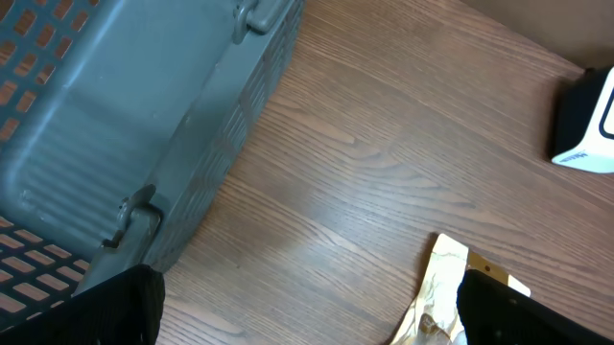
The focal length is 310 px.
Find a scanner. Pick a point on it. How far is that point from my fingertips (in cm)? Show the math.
Where the fingertips would meet: pixel (305, 283), depth ≈ 9.5 cm
Scanner: pixel (590, 125), depth ≈ 37.0 cm
Forward = object depth − fingertip depth = 37.0 − 9.5 = 27.5 cm
Right of the fingertips ≈ 33.9 cm
Down from the fingertips ≈ -9.2 cm
Total distance = √(forward² + right² + down²) = √(27.5² + 33.9² + (-9.2)²) = 44.6 cm
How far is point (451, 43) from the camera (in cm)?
44.0
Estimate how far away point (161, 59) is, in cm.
40.4
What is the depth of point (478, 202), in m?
0.42
